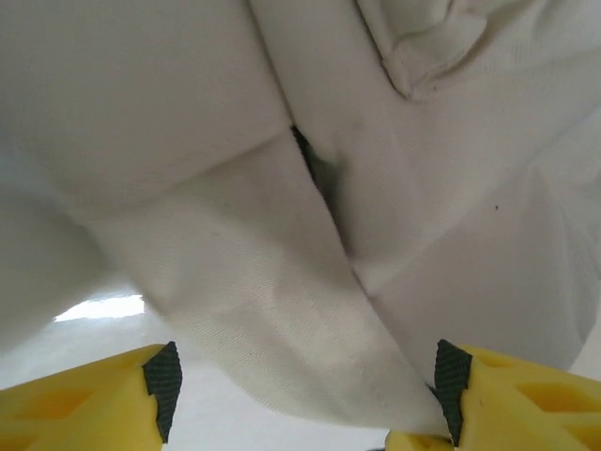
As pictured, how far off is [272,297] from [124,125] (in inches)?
2.22

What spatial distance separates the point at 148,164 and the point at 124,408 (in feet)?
0.163

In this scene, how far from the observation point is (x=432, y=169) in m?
0.115

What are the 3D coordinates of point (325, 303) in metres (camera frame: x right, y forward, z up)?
(0.007, 0.107, -0.023)

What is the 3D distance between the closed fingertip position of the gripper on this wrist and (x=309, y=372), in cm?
2.3

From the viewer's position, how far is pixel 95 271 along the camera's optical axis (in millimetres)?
99

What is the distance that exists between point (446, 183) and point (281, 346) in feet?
0.237

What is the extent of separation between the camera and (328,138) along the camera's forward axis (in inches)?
3.84

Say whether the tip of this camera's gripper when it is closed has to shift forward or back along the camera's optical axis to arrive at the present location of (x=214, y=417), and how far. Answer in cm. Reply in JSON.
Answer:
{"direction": "forward", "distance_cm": 5.1}

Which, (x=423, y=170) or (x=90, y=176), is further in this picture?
(x=423, y=170)

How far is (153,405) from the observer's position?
0.262ft

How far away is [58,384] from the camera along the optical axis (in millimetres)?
71

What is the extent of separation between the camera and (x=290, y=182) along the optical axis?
3.93 inches

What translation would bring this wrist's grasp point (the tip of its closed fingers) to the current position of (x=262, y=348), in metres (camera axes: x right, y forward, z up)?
(-0.013, 0.013, -0.001)

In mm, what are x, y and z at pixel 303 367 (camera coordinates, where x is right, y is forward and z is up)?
(1, 112, -44)

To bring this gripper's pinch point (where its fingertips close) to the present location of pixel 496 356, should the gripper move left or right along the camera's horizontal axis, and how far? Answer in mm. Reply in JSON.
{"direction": "right", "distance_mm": 42}

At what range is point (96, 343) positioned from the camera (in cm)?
10.5

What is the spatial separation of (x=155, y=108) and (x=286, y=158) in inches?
1.35

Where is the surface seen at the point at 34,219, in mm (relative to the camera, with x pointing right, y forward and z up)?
(-63, 86, 1)

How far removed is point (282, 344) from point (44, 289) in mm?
64

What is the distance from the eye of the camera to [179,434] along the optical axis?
13.5 centimetres

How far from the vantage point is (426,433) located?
0.437ft

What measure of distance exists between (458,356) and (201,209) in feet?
0.228
